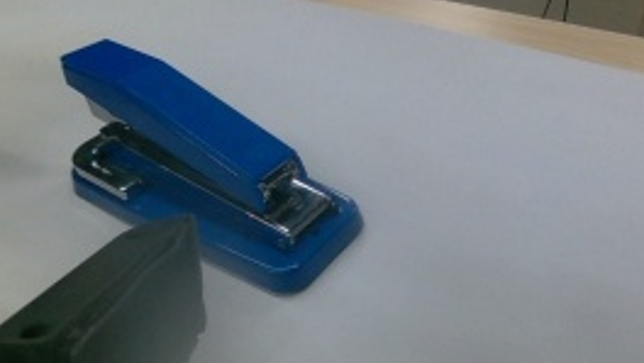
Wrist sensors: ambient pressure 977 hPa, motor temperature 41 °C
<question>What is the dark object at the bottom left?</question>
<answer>Probably a gripper finger</answer>
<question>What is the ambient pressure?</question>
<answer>977 hPa</answer>
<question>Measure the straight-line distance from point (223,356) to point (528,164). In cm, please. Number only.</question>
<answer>15.3</answer>
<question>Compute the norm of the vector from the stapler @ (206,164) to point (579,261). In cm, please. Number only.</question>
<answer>14.2</answer>
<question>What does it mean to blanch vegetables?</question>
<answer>Boil briefly, then chill in ice water</answer>
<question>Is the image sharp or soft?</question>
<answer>Soft and slightly blurry</answer>
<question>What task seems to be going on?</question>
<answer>Possibly reaching for a stapler</answer>
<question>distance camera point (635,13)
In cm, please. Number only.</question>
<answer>122.2</answer>
